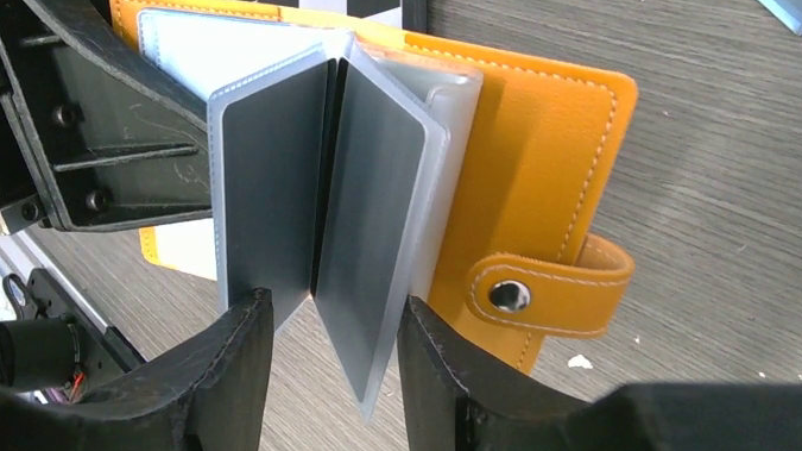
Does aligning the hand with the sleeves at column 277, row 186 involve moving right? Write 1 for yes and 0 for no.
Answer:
0
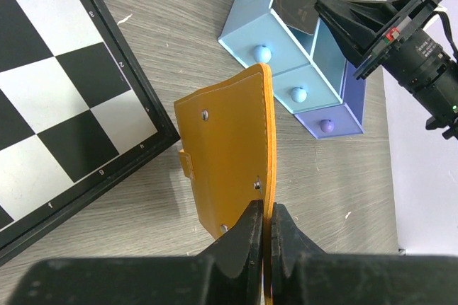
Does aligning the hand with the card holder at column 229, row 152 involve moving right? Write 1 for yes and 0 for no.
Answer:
0
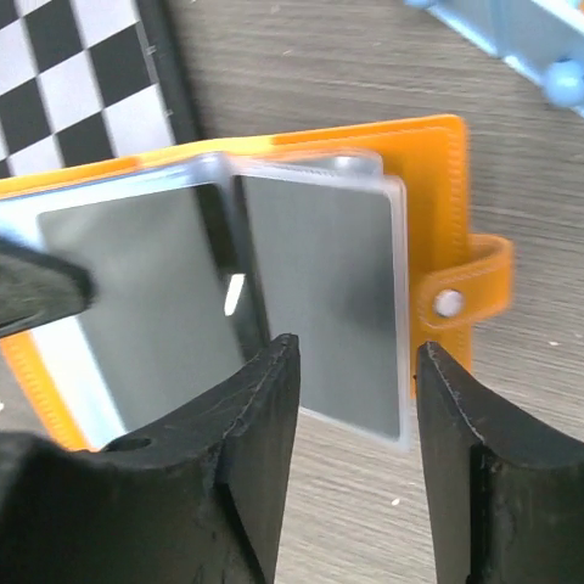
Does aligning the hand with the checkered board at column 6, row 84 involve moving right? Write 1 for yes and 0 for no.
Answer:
0
